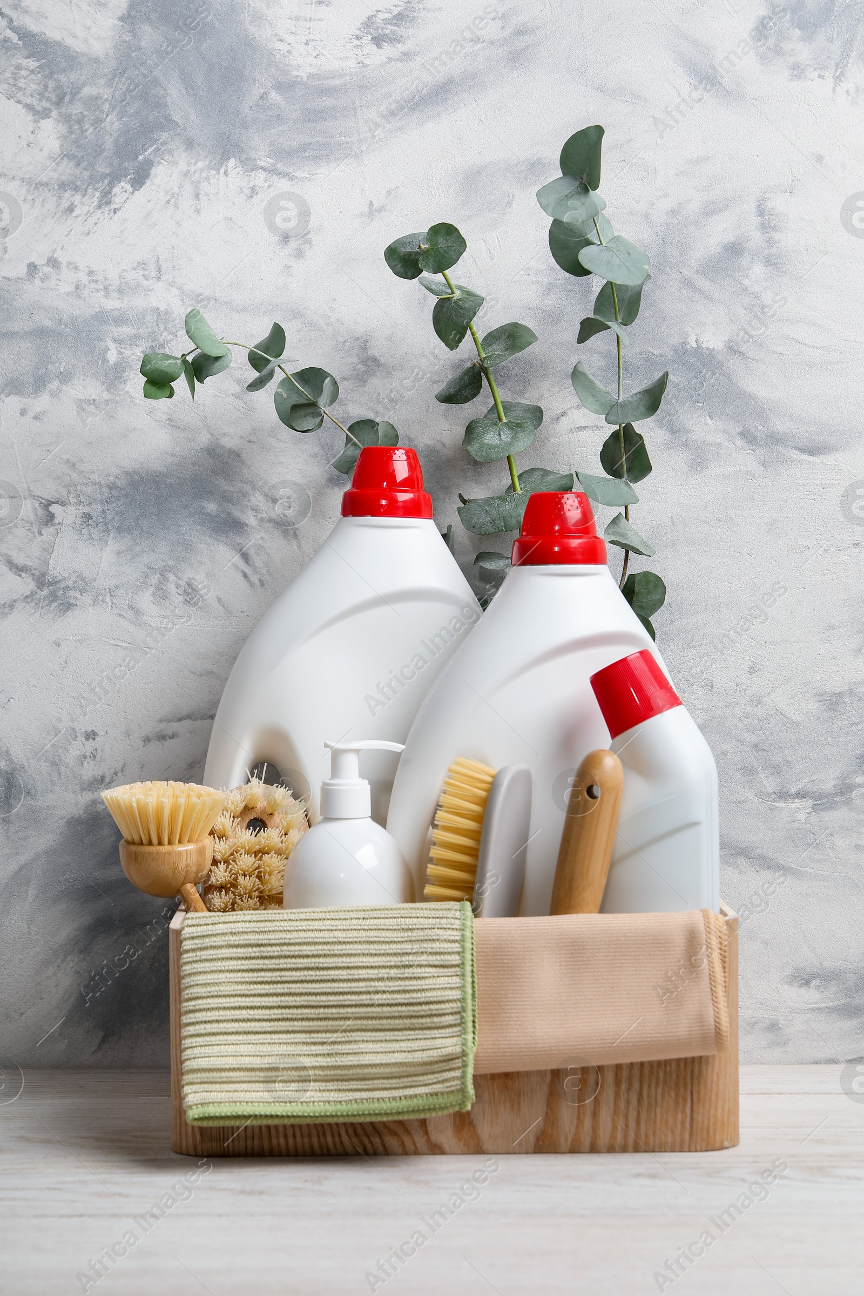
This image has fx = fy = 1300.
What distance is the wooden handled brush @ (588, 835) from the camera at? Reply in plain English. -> The z-distance from the camera to the wooden handled brush @ (588, 835) is 665 mm.
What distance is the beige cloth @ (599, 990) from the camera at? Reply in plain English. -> The z-distance from the camera to the beige cloth @ (599, 990) is 644 mm.
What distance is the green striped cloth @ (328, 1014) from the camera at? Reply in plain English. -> The z-distance from the camera to the green striped cloth @ (328, 1014) is 637 mm.
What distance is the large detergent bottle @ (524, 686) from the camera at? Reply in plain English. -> The z-distance from the camera to the large detergent bottle @ (524, 686) is 717 mm.
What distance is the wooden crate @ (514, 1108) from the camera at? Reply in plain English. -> The z-distance from the camera to the wooden crate @ (514, 1108) is 659 mm.
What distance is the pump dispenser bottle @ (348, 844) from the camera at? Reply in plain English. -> The z-distance from the camera to the pump dispenser bottle @ (348, 844) is 673 mm.
